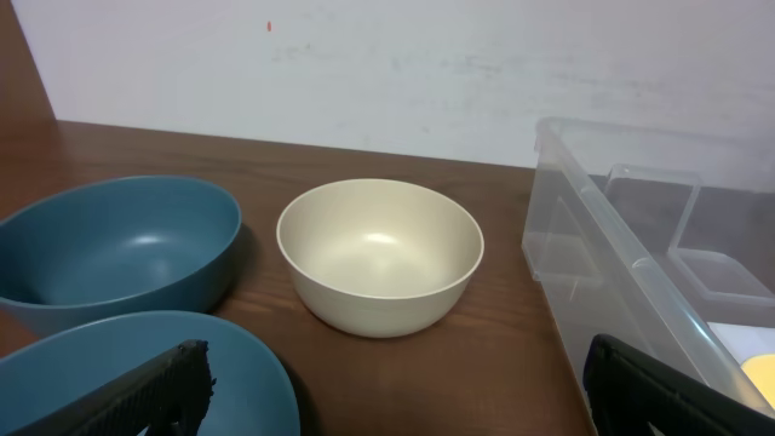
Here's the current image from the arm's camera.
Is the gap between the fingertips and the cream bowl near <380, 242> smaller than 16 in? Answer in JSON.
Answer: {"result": true}
